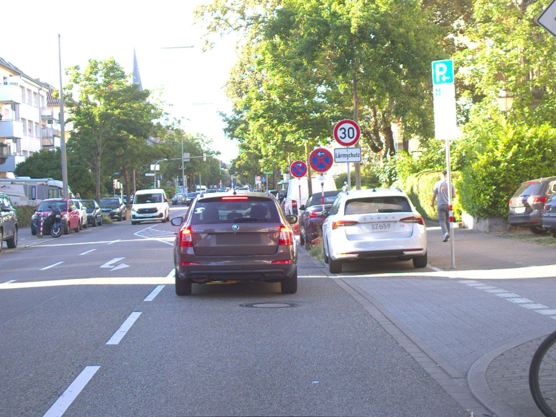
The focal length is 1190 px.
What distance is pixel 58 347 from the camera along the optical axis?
11577 mm

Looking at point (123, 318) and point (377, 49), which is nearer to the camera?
point (123, 318)

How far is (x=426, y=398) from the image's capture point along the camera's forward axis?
881cm

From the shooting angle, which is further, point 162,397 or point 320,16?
point 320,16

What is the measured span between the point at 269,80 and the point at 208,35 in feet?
16.0

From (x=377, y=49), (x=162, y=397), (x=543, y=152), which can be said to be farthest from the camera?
(x=543, y=152)

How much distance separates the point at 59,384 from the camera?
30.8 feet

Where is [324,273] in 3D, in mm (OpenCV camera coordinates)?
(819, 1156, 21267)

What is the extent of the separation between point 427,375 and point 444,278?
9.69 meters

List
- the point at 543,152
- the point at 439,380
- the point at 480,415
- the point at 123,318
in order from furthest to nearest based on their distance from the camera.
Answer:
the point at 543,152
the point at 123,318
the point at 439,380
the point at 480,415

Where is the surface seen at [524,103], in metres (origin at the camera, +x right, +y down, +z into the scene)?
(7.42, -3.15, 35.99)

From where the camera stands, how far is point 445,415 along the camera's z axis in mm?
8161

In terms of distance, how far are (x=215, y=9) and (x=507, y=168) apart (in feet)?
69.2

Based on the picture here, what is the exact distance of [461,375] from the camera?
9752 millimetres

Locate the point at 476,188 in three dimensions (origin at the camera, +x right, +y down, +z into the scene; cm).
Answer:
(559, -57, 3365)

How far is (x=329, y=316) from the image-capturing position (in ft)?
46.6

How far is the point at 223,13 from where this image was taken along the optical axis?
51.4 meters

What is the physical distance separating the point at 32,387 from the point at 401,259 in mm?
13097

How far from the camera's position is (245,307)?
49.9 ft

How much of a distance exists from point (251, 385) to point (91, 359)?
2085 mm

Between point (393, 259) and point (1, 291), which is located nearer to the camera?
point (1, 291)

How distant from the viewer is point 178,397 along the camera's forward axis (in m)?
8.77

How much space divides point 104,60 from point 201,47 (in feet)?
49.6
